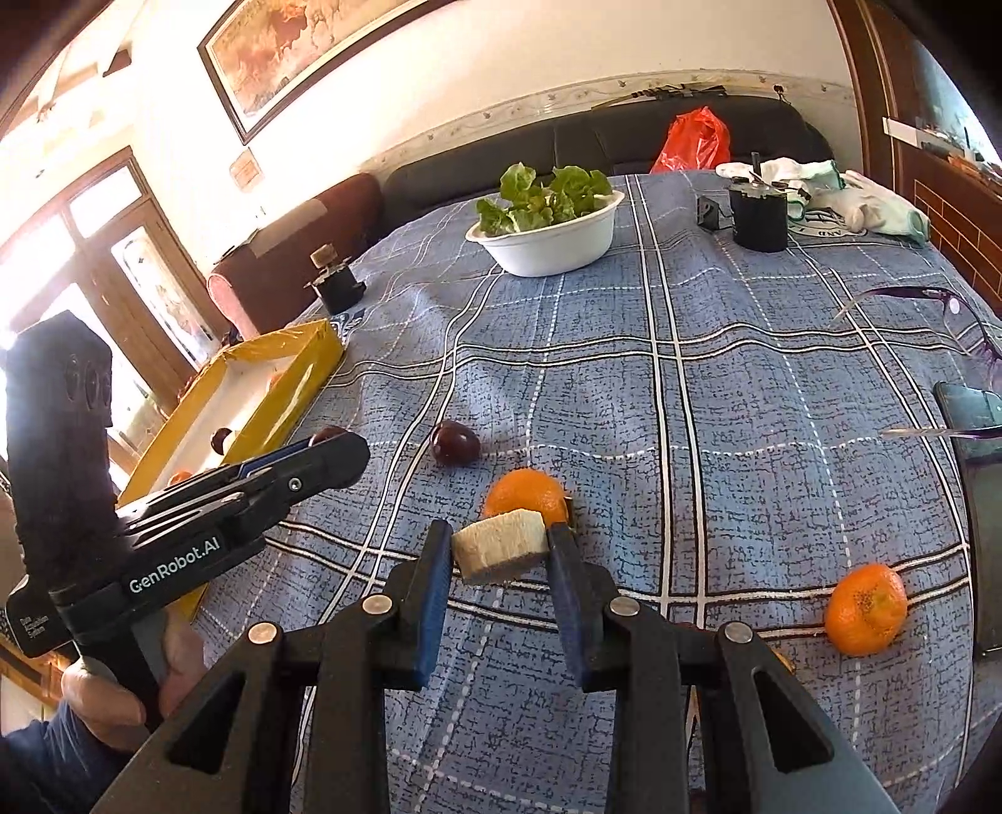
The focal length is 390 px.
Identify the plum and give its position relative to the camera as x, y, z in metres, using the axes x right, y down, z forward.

-0.021, 0.005, 0.201

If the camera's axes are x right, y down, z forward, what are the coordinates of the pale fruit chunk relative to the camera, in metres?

0.001, 0.033, 0.111

